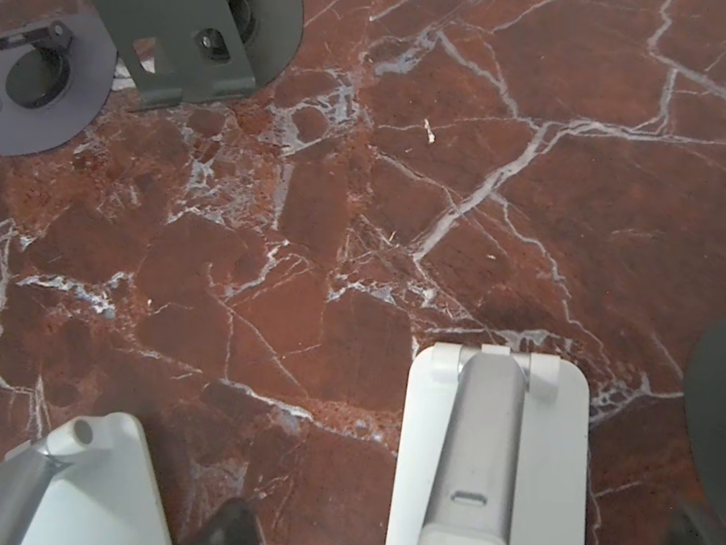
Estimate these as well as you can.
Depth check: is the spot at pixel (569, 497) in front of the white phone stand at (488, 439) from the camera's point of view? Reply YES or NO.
NO
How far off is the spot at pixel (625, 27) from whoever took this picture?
8.9 inches
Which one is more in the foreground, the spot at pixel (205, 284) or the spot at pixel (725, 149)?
the spot at pixel (725, 149)
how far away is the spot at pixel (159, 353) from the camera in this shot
9.9 inches
